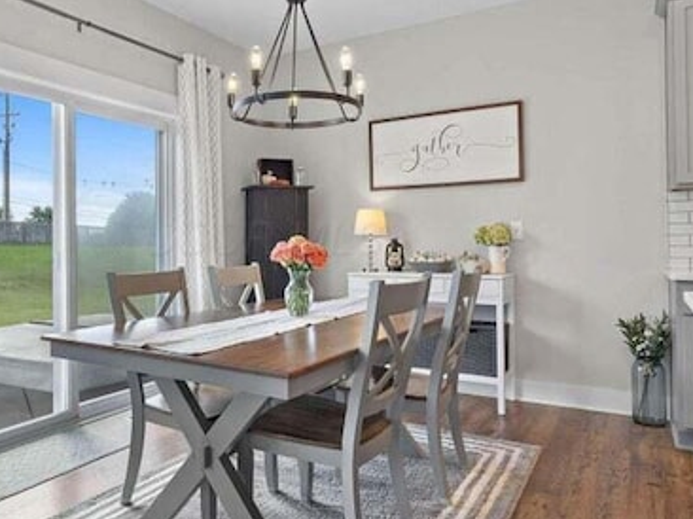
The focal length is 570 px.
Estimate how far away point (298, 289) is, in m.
2.576
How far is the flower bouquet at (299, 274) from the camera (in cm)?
256.1
